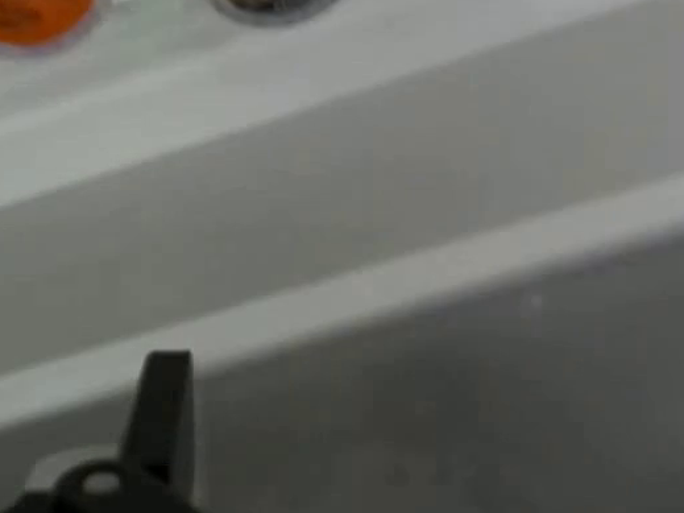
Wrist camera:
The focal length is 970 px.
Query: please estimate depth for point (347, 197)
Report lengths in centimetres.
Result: approximately 30.4 centimeters
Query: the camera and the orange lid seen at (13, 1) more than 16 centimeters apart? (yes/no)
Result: yes
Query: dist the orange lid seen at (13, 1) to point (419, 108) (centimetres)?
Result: approximately 13.3 centimeters
